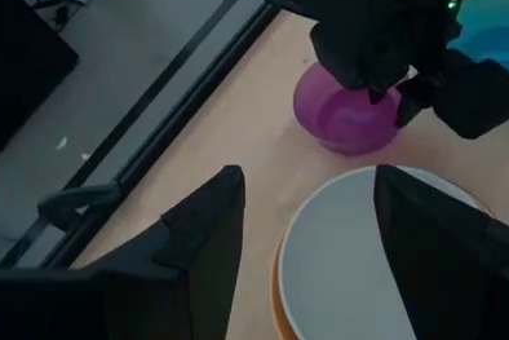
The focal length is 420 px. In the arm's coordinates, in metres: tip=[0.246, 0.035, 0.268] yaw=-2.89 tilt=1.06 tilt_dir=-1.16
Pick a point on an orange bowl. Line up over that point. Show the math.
Orange bowl: pixel (278, 308)
Where the gripper would land: below the picture
Error right in the picture ~ -0.070 m
Error up in the picture ~ 0.028 m
Picture right, in the arm's axes = (cos(yaw), sin(yaw)) = (cos(-2.89), sin(-2.89)) = (-0.969, -0.249)
Picture up, in the arm's axes = (-sin(yaw), cos(yaw)) = (0.249, -0.969)
Move = error right * picture right + error up * picture up = -0.070 * (-0.969, -0.249) + 0.028 * (0.249, -0.969) = (0.075, -0.010) m
New position = tip + move = (0.246, 0.035) + (0.075, -0.010) = (0.321, 0.025) m
Distance to move = sqrt(0.075**2 + (-0.010)**2) = 0.076 m
Already lined up (within 0.02 m)? 0.076 >= 0.02, so no
